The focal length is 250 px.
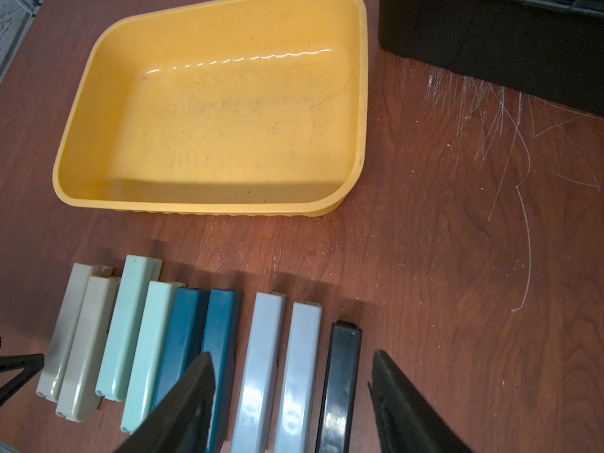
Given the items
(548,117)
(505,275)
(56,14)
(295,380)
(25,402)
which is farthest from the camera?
(56,14)

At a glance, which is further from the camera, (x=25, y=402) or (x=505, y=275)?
(x=25, y=402)

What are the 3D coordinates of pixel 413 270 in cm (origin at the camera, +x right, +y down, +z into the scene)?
(11.2, 4.1, 25.9)

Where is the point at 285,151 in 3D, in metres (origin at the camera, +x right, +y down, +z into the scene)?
(-0.021, -0.086, 0.313)

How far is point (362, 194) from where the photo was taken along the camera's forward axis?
28.6cm

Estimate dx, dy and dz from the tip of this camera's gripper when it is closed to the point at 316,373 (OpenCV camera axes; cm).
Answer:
(1.6, 8.5, 15.6)

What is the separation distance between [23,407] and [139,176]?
290 millimetres

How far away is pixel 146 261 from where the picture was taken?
0.929 ft

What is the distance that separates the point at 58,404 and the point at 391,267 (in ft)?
1.24

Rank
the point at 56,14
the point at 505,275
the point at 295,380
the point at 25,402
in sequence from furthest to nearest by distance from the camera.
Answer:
the point at 56,14 → the point at 25,402 → the point at 505,275 → the point at 295,380

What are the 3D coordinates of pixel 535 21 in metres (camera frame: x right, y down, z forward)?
(0.195, -0.160, 0.215)

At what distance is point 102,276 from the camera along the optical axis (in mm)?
308

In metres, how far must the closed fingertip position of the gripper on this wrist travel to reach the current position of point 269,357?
0.15

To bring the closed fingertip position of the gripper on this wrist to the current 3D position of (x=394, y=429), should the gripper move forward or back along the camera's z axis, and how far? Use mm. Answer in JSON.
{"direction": "back", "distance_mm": 23}

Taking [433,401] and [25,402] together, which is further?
[25,402]

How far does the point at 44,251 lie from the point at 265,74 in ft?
1.24

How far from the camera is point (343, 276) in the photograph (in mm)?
270

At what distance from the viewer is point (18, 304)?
1.073ft

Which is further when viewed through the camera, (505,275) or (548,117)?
(548,117)

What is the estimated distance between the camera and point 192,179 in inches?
12.83

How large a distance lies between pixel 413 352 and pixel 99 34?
25.85 inches

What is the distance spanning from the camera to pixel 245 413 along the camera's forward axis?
0.22 meters

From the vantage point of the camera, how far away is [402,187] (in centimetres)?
28.1

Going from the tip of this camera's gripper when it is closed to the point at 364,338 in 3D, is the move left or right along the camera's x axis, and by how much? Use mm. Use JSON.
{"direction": "right", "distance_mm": 62}

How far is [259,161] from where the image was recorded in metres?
0.32

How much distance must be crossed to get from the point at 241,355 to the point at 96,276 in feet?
0.65

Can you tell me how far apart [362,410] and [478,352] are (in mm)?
117
